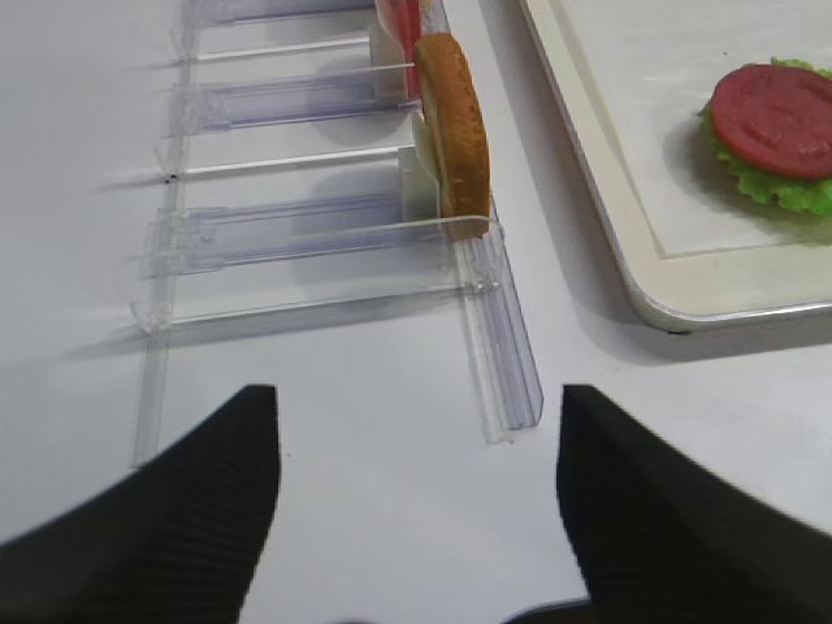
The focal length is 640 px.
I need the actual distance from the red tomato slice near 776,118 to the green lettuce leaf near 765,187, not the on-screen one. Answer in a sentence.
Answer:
That's roughly 4.3 centimeters.
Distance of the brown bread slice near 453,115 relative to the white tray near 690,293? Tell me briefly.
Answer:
Best guess: 15.5 centimeters.
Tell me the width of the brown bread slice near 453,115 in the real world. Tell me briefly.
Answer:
Close to 2.4 centimeters.
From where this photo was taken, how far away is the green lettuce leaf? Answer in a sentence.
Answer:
The green lettuce leaf sits about 34.0 centimeters away.
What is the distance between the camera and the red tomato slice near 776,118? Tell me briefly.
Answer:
About 35.1 centimeters.
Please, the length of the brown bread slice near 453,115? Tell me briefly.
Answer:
Roughly 8.3 centimeters.
